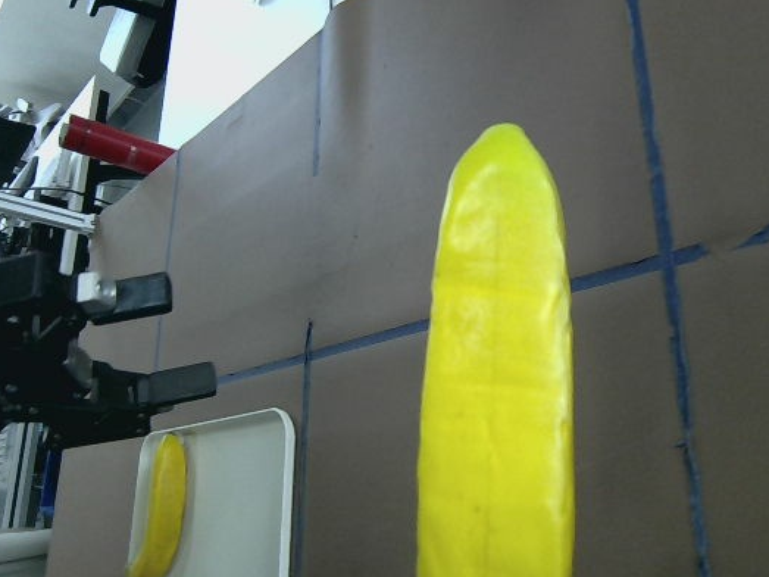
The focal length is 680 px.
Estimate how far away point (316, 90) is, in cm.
79.7
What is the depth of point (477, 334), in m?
0.128
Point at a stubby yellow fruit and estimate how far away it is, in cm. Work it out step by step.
Pixel: (494, 464)
Edges: (424, 386), (571, 386)
Apparent size = 571 - 424 = 147 px
Physical size: about 2.8 cm
Distance = focal length * physical size / apparent size = 680 * 2.8 / 147 = 13.0 cm
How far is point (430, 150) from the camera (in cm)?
61.7
